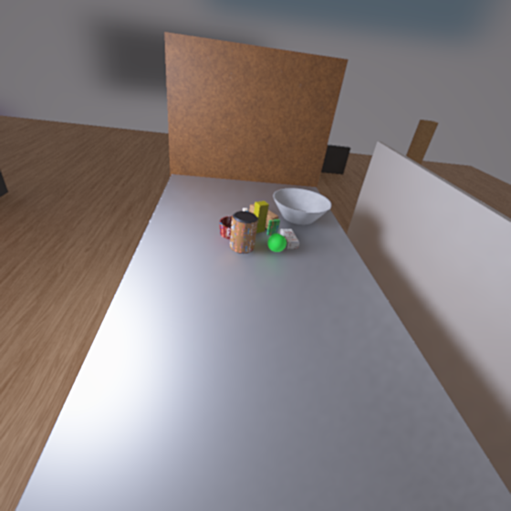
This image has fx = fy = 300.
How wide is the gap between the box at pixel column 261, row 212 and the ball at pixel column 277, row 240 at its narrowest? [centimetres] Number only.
8
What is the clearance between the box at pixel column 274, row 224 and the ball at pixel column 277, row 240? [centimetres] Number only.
6
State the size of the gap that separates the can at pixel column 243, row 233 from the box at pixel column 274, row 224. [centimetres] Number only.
9
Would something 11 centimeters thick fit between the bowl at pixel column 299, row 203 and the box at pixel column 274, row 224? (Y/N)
N
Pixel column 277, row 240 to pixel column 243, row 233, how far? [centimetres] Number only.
11
